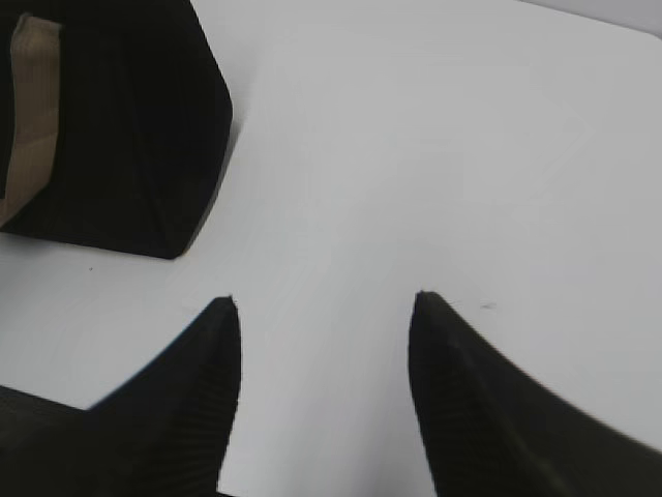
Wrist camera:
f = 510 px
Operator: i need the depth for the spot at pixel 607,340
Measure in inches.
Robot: ~16.3 in
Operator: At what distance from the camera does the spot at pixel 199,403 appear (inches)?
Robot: ~3.3 in
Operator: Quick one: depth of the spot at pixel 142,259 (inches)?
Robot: ~16.3 in
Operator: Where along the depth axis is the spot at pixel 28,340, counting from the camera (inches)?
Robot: ~14.9 in
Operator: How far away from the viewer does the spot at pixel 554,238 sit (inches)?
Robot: ~17.8 in
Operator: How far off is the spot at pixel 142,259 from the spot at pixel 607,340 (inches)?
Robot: ~15.0 in
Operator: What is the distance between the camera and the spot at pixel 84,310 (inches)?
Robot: ~15.4 in
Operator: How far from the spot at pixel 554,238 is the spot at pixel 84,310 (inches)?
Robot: ~15.5 in
